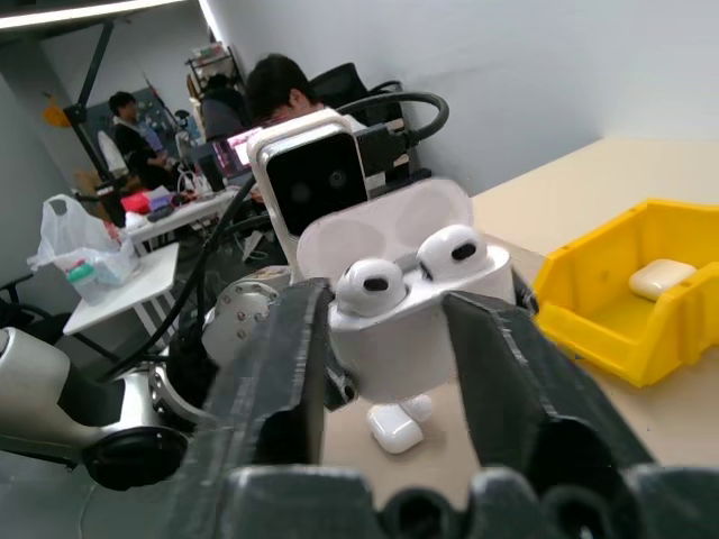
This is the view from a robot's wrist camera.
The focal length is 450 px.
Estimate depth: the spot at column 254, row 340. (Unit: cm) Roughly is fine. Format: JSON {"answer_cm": 7}
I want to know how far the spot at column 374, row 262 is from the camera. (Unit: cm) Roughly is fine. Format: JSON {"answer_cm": 12}
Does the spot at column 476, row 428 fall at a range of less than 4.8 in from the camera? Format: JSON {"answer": true}
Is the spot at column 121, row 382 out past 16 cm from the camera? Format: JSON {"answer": true}
